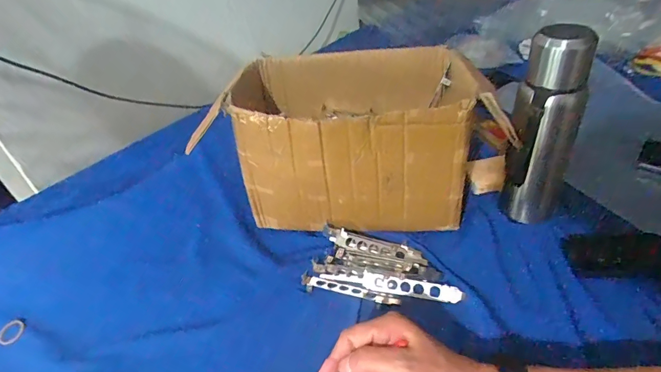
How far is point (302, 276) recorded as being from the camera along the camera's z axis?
1.645 ft

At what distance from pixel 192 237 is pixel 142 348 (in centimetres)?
17.8

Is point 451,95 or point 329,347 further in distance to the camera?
point 451,95

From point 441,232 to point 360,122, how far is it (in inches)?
7.95

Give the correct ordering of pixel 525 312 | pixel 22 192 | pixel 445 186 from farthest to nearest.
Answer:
pixel 22 192
pixel 445 186
pixel 525 312

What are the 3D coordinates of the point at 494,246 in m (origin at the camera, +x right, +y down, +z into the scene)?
(0.212, 0.078, 0.518)

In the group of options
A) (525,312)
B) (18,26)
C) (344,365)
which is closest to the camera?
(344,365)

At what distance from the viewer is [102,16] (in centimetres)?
92.5

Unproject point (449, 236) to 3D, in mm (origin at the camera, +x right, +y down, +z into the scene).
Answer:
(159, 68, 535)

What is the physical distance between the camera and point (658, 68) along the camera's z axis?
31.87 inches

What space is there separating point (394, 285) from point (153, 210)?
1.368 feet

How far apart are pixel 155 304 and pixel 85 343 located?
8.5 cm

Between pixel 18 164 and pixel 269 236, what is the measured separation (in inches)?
30.83

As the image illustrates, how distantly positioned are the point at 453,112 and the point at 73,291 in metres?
0.535

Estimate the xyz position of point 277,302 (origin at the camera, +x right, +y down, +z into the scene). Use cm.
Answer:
(-6.6, 14.2, 49.1)

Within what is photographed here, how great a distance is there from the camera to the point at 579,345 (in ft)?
1.332

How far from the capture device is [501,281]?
0.474 metres

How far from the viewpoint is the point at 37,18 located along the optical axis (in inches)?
34.21

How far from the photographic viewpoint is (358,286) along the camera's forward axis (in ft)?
1.615

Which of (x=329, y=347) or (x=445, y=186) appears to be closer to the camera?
(x=329, y=347)

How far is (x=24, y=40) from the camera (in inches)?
34.49

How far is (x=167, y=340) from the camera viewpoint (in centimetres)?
46.8

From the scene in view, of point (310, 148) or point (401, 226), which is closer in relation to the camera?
point (310, 148)
